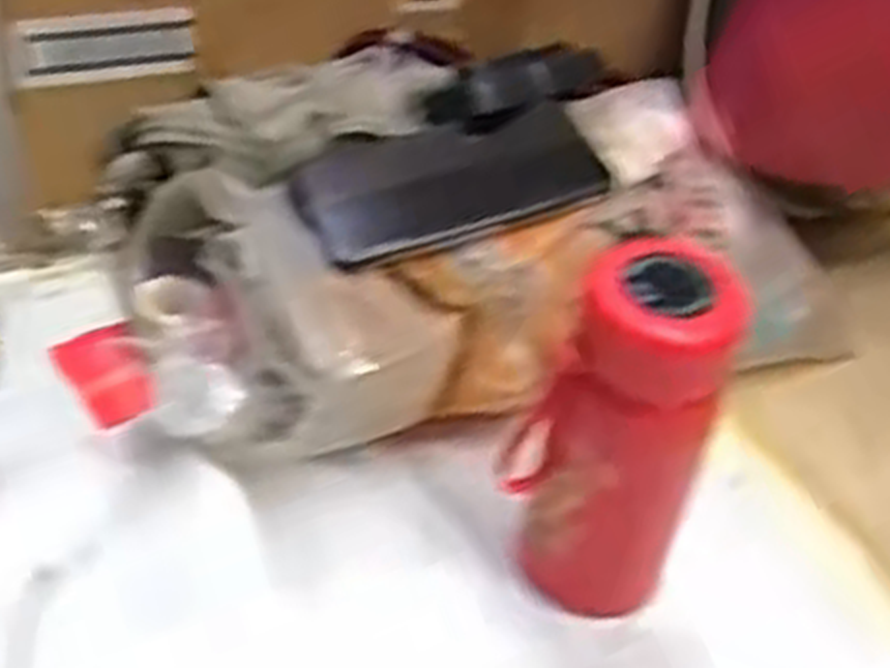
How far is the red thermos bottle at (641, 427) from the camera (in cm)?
61.8
